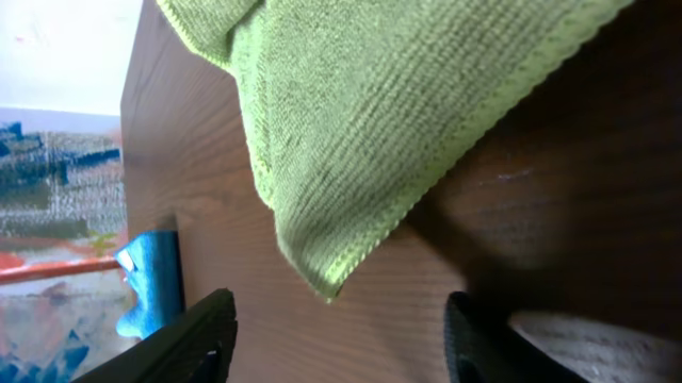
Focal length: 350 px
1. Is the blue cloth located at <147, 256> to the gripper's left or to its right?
left
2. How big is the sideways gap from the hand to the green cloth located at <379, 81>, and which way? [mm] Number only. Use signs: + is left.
-9
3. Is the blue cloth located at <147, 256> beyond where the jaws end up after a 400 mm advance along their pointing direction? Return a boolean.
False
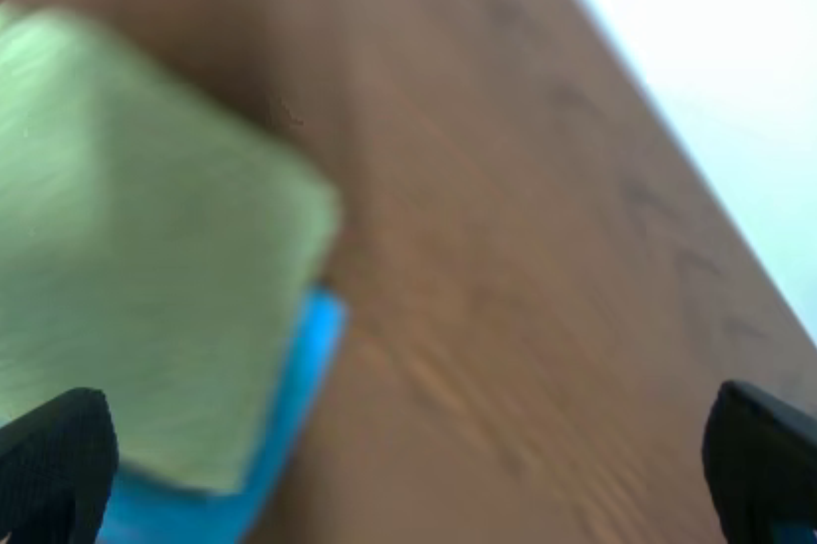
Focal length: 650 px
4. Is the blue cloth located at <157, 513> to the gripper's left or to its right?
left
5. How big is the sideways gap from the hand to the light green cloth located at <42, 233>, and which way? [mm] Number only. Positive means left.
108
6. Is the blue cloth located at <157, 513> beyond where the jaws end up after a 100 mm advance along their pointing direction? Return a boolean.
False
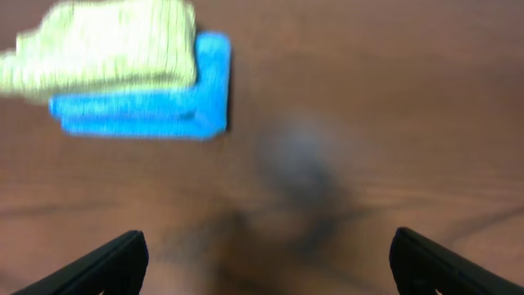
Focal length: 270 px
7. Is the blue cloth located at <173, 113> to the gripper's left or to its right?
left
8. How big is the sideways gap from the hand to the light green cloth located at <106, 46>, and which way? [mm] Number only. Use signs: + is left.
139
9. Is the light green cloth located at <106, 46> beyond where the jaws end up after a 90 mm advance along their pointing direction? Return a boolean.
True
